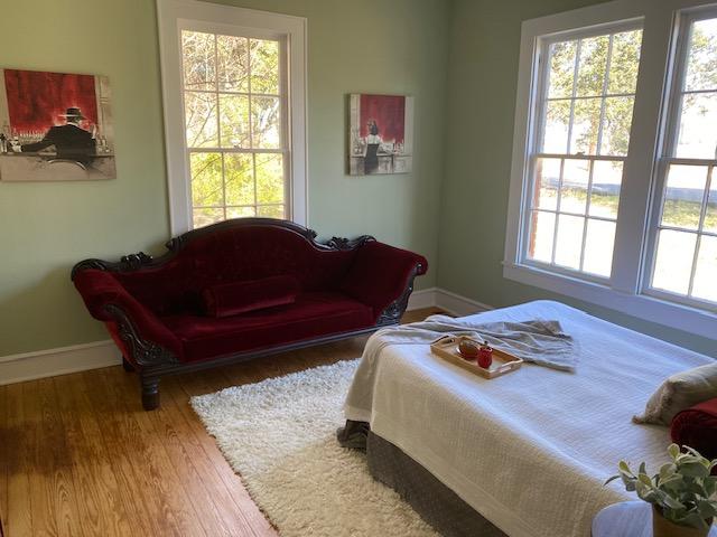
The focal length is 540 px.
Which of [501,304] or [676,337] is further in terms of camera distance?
[501,304]

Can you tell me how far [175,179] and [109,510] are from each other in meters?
2.13

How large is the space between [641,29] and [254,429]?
326 centimetres

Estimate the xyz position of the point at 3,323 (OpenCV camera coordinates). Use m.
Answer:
(-2.17, 0.34, 3.29)

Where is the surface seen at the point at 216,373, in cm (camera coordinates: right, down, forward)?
(-94, 70, 357)

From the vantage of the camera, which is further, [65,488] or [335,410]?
[335,410]

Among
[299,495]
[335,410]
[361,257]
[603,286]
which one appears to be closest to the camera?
[299,495]

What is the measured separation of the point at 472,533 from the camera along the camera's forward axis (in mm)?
1895

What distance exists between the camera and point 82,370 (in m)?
3.57

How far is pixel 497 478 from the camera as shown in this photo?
178 centimetres

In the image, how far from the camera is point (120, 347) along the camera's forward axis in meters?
3.11

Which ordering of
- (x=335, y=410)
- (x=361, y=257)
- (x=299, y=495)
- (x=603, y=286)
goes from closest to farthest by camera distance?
(x=299, y=495), (x=335, y=410), (x=603, y=286), (x=361, y=257)

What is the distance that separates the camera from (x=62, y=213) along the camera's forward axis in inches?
131

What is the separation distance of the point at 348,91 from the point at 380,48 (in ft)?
1.47

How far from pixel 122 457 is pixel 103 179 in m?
1.74

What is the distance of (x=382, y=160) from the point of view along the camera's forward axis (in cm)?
447

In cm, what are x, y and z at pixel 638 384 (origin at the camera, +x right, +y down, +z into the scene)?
(111, 46, 214)

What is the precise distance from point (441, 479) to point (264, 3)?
129 inches

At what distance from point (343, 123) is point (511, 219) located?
1.52 metres

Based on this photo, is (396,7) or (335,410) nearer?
(335,410)

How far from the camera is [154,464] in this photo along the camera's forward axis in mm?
2562

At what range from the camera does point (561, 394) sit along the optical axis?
6.75 ft

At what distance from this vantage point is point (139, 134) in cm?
348
